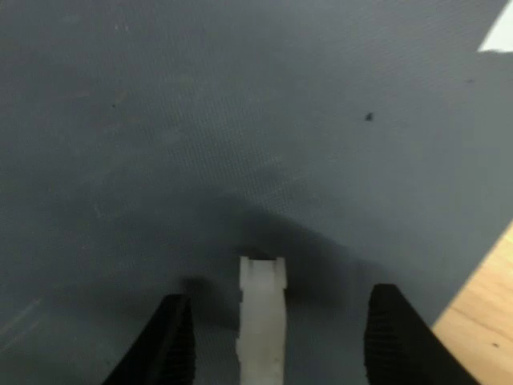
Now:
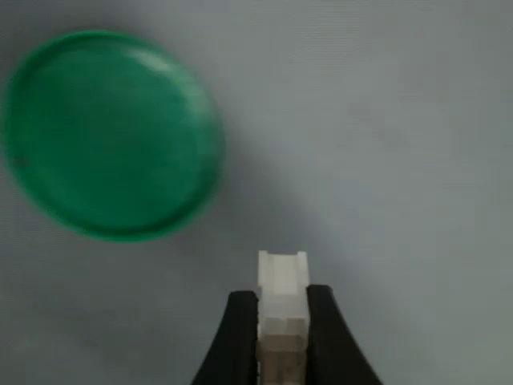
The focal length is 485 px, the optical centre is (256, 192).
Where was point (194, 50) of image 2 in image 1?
out of view
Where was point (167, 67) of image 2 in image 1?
out of view
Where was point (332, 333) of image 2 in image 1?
on the gripper
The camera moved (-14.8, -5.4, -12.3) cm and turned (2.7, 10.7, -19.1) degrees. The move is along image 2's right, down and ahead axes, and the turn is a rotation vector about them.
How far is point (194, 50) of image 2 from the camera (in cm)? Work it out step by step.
In image 1: out of view, so can't triangulate
Depth ≈ 19.7 cm
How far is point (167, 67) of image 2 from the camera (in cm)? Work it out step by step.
In image 1: out of view, so can't triangulate
Depth ≈ 19.4 cm
